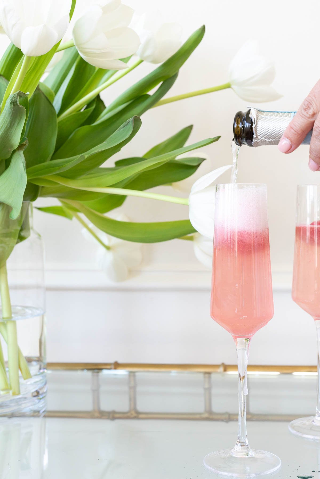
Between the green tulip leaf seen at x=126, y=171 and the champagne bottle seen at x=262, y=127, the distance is 12.4 cm.
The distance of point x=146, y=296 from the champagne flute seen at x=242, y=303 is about 31.6 cm.
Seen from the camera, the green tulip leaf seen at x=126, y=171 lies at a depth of 66.9 cm.
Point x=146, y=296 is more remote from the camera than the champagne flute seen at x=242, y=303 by 30.6 cm.
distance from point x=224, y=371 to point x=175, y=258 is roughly 14.9 cm
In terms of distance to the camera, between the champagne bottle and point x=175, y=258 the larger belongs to point x=175, y=258.
